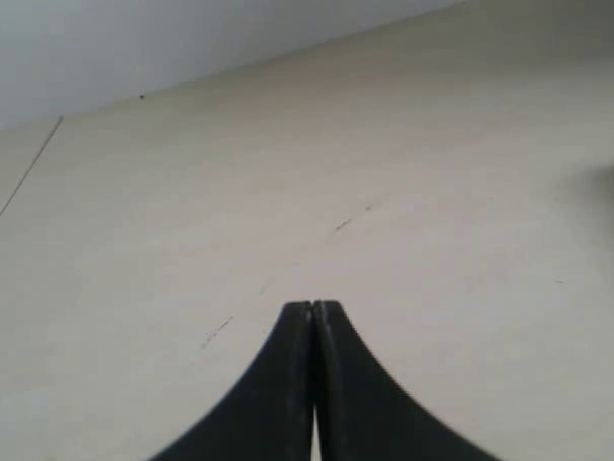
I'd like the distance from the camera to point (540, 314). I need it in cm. ~28.8 centimetres
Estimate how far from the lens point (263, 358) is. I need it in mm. ~90 millimetres
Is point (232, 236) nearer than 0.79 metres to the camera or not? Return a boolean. true
